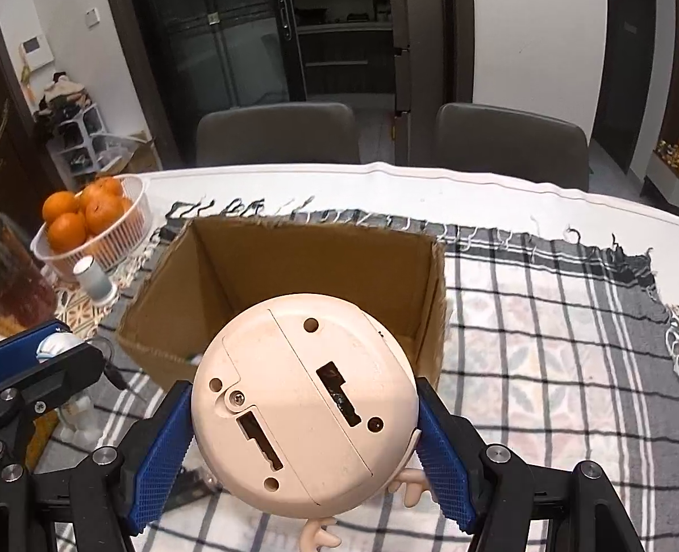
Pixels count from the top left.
[request] How far away does the spot at (263, 486) sit from the point where this was shot, in cm? Number only.
[reply] 8.2
[request] Tell me how far into the scene the spot at (221, 105) sits, measured from the camera. Report lengths in cm. Number only.
[reply] 154.4
[request] Is the spot at (354, 61) located more distant from the camera compared to the spot at (527, 104)? Yes or no?
[reply] Yes
[request] i need the depth for the spot at (481, 317)
Report lengths in cm. Number only.
[reply] 39.9
[request] The spot at (519, 124) is further than the spot at (211, 219) by how much, in cm? Number only.
[reply] 31.3
[request] Tell me the distance between the spot at (211, 219) and the spot at (221, 105). Report lengths in cm. Number only.
[reply] 154.4
